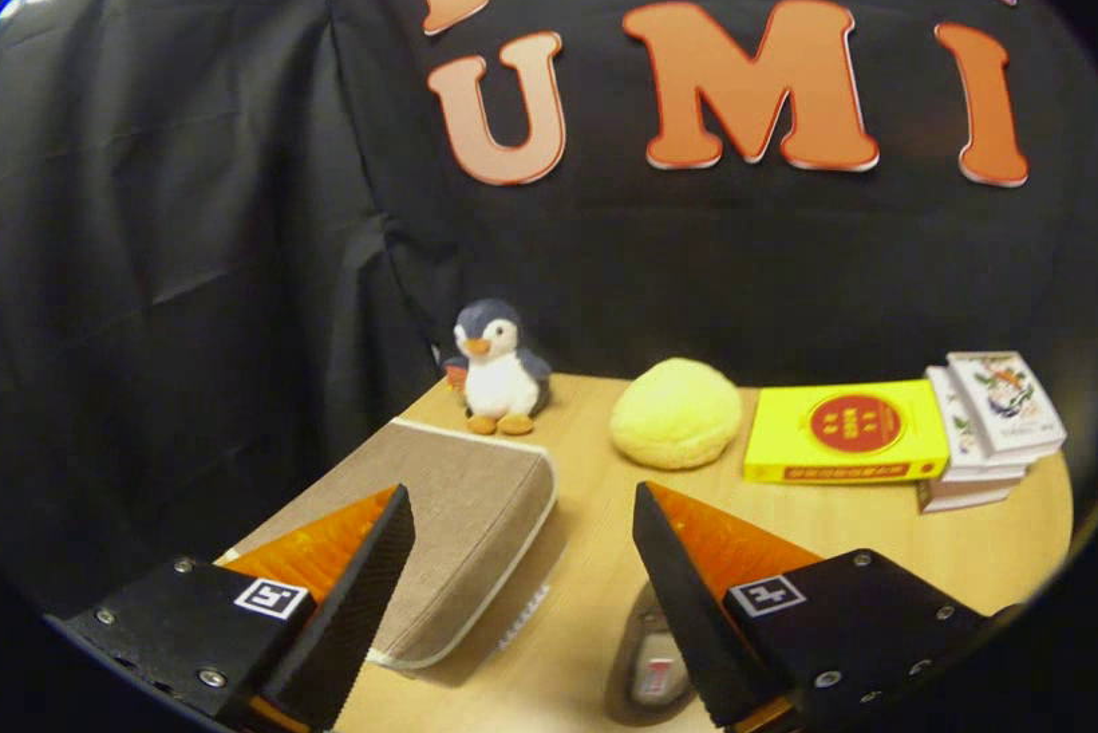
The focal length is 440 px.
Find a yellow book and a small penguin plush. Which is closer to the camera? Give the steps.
Yellow book: at (834, 433), depth ≈ 43.3 cm
Small penguin plush: at (508, 373), depth ≈ 67.0 cm
Comparison: 43.3 < 67.0
Answer: yellow book
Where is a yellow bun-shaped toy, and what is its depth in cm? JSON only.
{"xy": [680, 406], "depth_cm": 50.8}
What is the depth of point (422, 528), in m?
0.300
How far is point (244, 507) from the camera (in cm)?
73.1
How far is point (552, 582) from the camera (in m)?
0.389
